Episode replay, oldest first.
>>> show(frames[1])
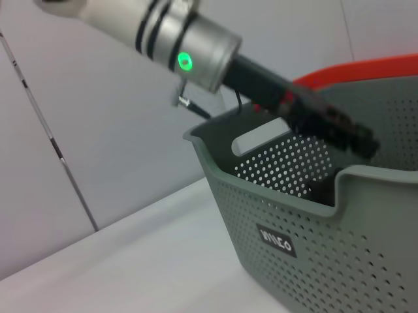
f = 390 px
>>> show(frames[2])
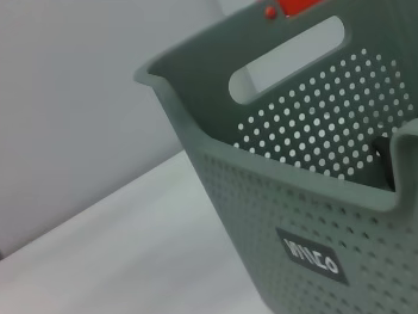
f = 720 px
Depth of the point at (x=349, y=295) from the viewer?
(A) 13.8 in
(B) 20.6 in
A
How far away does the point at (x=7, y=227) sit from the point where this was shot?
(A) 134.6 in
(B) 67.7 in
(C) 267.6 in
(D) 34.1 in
D
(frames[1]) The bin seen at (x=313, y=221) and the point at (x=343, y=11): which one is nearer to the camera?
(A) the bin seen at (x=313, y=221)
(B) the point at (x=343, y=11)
A
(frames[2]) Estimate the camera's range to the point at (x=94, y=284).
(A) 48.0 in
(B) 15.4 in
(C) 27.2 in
C
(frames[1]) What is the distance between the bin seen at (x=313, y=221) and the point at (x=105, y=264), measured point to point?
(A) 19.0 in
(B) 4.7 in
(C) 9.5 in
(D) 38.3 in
A
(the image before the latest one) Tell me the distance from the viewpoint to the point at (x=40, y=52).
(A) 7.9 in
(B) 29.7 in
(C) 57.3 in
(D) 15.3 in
B
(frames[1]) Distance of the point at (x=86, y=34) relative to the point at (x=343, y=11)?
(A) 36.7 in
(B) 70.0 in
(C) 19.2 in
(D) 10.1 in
C
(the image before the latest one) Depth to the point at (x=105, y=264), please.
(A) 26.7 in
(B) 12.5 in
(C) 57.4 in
A
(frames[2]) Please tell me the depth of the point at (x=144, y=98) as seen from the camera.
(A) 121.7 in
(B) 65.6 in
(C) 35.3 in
C
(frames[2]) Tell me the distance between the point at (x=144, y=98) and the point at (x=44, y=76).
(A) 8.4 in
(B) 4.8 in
B
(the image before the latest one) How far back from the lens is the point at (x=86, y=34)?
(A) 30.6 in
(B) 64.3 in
A
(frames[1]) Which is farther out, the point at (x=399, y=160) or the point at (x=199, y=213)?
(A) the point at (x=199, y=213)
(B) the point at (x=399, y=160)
A
